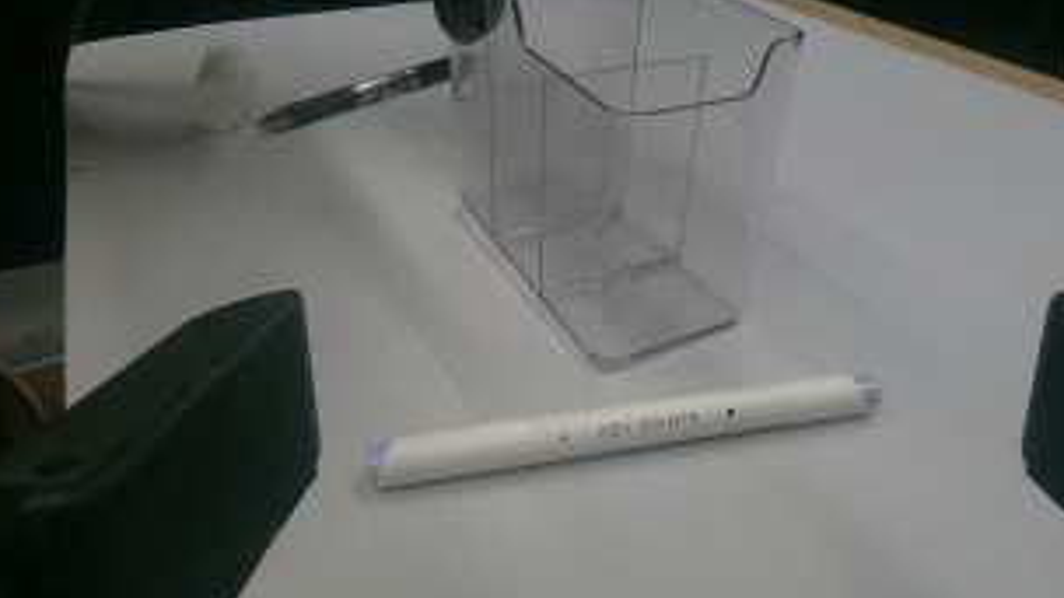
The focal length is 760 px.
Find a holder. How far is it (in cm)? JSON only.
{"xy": [635, 148], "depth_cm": 20.2}
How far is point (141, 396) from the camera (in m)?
0.064
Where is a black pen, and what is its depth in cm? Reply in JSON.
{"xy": [355, 92], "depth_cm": 41.8}
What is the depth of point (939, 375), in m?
0.242
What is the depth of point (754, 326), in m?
0.263
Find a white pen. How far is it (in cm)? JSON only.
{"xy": [617, 428], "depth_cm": 20.9}
